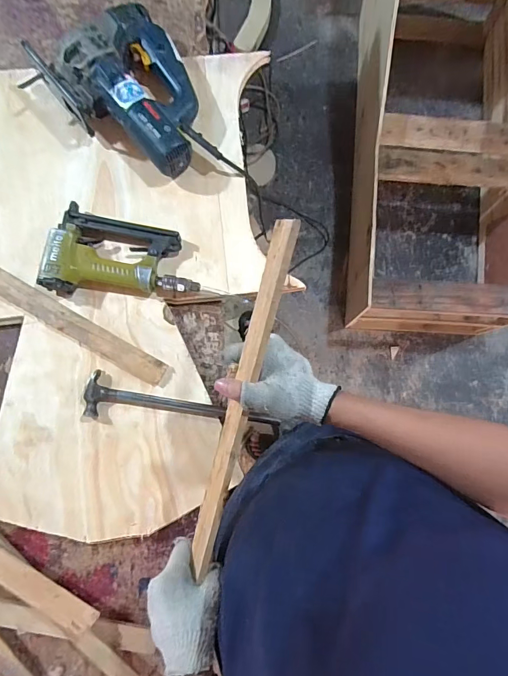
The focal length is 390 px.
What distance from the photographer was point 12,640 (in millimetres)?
592

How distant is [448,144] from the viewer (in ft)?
3.739

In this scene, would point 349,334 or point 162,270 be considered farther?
point 349,334

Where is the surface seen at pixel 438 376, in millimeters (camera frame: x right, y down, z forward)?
(681, 148, 1371)

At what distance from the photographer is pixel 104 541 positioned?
618 mm

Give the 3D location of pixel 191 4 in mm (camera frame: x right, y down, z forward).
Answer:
(-103, -567, 735)

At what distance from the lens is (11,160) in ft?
2.249

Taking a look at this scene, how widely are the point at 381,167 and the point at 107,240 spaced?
2.787 ft

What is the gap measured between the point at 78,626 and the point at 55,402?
34.1 centimetres

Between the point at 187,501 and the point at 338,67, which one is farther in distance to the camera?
the point at 338,67

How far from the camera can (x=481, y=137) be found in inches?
44.23

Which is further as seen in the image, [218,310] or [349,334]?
[349,334]

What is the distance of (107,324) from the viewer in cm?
64.9

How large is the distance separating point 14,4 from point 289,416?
82.5cm

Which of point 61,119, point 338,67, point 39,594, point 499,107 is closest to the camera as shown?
point 39,594

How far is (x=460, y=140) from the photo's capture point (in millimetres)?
1132

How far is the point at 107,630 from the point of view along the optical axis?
0.575m

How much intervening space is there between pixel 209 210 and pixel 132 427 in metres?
0.380

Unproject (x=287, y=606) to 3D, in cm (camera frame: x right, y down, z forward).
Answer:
(2.7, 22.3, 29.8)

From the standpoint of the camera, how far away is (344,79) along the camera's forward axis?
5.008ft

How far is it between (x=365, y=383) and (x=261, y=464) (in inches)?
34.52

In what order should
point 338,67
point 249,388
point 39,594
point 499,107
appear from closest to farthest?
point 249,388 < point 39,594 < point 499,107 < point 338,67

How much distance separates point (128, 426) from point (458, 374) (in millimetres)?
1206
